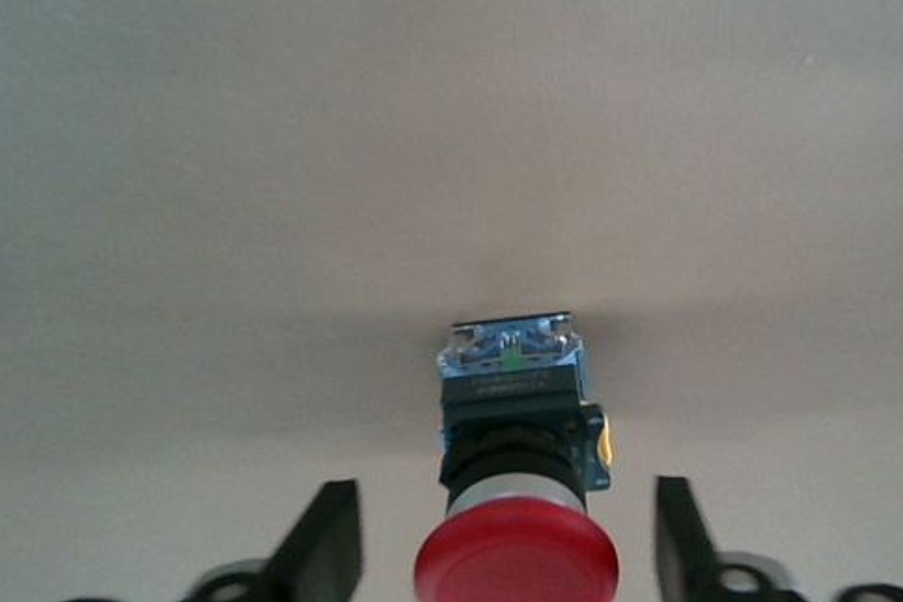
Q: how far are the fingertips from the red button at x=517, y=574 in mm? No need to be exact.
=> 31mm
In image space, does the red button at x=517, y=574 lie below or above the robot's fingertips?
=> below
